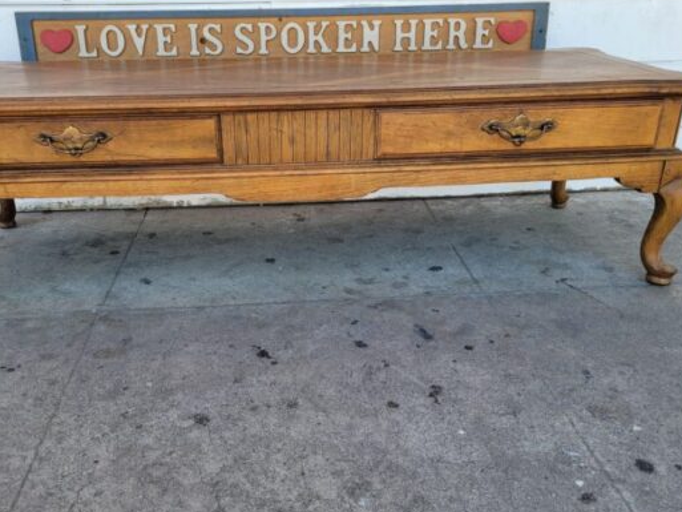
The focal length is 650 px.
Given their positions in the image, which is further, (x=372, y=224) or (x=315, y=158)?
(x=372, y=224)

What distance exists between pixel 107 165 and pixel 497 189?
81.3 inches

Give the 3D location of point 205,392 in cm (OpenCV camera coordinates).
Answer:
(-38, 38, 179)

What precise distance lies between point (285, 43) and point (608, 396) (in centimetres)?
204

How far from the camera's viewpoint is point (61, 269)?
253 centimetres

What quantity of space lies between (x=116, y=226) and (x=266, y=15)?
3.90ft

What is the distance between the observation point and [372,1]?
9.75 feet

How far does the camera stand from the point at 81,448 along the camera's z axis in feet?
5.10

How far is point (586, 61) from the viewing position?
8.31 feet

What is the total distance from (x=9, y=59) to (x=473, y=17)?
2.13m

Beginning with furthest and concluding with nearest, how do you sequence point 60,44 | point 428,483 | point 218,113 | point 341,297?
point 60,44 > point 341,297 > point 218,113 > point 428,483

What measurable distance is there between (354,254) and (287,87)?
2.86 feet

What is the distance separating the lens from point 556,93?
2.06 meters

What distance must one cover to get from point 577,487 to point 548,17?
2347mm

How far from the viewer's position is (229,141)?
201 cm

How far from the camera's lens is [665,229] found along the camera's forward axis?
2382 mm

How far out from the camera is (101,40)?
283 centimetres

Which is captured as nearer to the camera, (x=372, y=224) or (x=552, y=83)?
(x=552, y=83)

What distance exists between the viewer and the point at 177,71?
2.40 metres

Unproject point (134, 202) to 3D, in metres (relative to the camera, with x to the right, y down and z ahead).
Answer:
(-1.03, -0.27, 3.20)

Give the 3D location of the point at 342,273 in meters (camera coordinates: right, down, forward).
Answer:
(0.00, 0.07, 2.53)

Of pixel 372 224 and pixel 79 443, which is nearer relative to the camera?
pixel 79 443

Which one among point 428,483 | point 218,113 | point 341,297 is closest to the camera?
point 428,483
